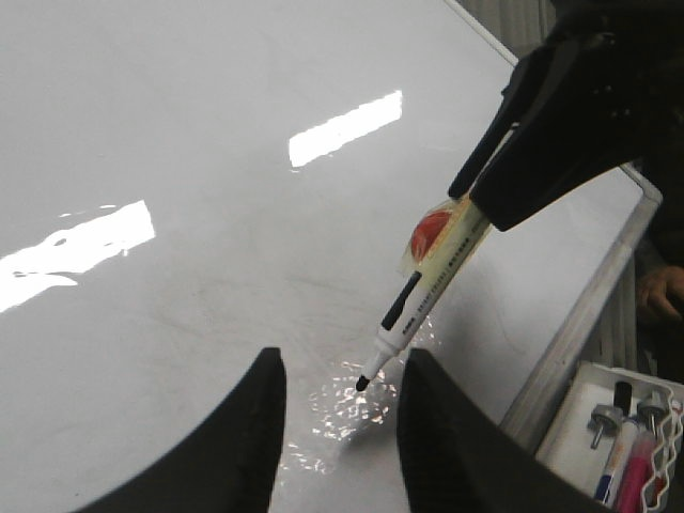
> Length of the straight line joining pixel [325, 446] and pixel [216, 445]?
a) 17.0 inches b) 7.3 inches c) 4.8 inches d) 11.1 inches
b) 7.3 inches
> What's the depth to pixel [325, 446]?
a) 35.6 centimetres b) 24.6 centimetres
b) 24.6 centimetres
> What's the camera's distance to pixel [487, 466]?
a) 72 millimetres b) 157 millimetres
a) 72 millimetres
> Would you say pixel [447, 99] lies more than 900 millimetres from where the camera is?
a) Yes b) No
b) No
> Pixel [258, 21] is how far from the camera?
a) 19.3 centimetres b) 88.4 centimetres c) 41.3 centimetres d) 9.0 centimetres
c) 41.3 centimetres
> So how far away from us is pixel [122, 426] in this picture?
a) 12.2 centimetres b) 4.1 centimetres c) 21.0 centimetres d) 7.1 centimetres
c) 21.0 centimetres
